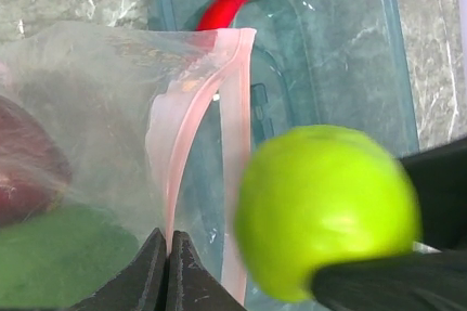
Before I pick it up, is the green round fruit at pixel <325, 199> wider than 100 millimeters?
no
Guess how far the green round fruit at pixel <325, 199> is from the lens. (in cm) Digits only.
15.4
